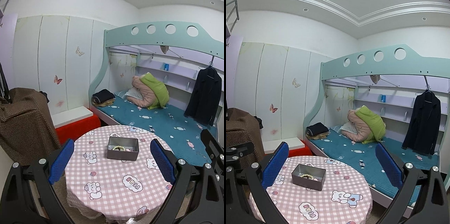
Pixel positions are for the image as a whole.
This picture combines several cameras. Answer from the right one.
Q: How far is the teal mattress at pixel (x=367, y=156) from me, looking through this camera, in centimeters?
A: 119 centimeters
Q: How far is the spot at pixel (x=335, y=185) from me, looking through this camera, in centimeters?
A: 43 centimeters
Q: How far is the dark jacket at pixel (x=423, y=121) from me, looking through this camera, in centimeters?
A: 110 centimeters
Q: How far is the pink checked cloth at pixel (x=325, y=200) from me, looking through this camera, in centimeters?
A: 33 centimeters
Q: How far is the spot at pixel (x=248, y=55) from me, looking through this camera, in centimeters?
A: 95 centimeters
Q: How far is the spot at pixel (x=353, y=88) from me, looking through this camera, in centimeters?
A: 229 centimeters
